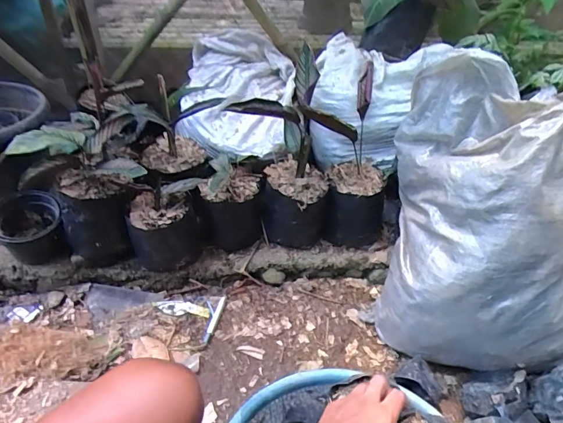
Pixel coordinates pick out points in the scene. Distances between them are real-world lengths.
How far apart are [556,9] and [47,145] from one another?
151.2cm

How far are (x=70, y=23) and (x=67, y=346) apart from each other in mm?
971

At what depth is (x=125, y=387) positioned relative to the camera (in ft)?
1.350

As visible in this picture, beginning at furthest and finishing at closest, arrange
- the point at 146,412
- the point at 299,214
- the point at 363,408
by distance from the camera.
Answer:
the point at 299,214 > the point at 363,408 > the point at 146,412

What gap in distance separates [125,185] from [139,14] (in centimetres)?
85.5

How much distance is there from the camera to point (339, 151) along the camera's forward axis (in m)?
1.051

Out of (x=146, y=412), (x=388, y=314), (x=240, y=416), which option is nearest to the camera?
(x=146, y=412)

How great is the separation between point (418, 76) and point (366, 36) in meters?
0.333

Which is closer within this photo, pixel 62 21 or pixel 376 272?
pixel 376 272

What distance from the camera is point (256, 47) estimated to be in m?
1.199

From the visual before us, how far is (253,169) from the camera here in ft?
3.290

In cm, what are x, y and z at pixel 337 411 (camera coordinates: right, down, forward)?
(6.6, 23.7, 46.4)

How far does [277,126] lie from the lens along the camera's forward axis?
3.410 ft

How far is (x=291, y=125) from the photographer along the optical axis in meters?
0.899

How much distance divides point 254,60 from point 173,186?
53.2 cm

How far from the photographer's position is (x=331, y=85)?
39.54 inches

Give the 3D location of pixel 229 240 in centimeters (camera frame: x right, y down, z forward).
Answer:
(-13.0, 7.3, 98.0)

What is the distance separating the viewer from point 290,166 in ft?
3.271

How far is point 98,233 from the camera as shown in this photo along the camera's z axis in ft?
2.877

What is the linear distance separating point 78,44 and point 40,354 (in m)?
0.878

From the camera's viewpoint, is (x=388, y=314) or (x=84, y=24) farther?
(x=84, y=24)

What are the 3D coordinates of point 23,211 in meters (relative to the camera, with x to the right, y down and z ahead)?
(-0.596, 0.001, 0.905)

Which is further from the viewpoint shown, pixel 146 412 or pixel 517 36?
pixel 517 36
